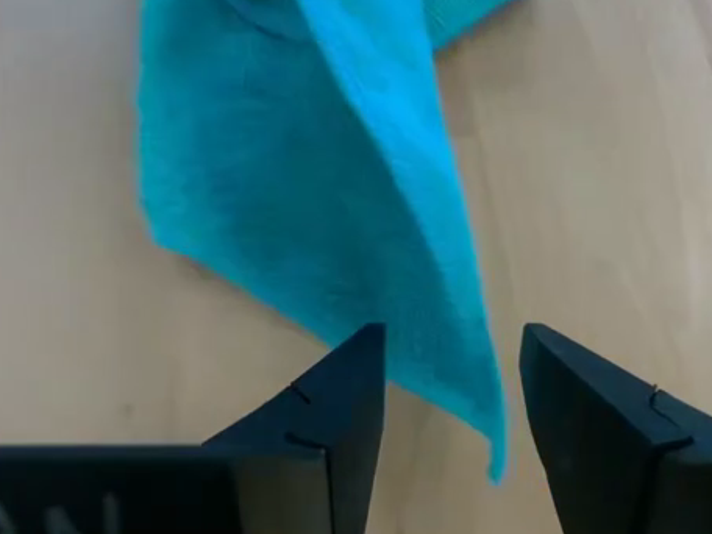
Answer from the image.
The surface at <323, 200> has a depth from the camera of fourteen centimetres.
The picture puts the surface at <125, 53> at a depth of sixteen centimetres.
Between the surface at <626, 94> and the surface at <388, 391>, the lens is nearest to the surface at <388, 391>.
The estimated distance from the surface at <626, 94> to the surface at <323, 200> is twelve centimetres.
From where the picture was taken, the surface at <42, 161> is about fifteen centimetres away.
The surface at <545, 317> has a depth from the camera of fourteen centimetres.
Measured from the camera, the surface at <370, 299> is fourteen centimetres away.
